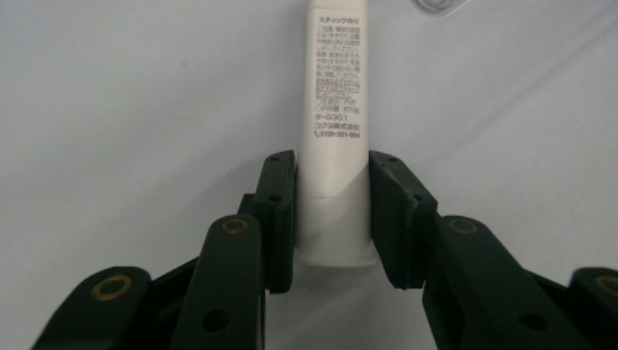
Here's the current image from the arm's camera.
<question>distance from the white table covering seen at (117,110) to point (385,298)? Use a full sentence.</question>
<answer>Measured point to point, the white table covering seen at (117,110) and point (385,298) are 0.116 meters apart.</answer>
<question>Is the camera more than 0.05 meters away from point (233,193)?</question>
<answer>yep</answer>
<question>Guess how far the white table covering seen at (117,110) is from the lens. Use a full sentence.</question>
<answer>The depth of the white table covering seen at (117,110) is 0.113 meters.</answer>
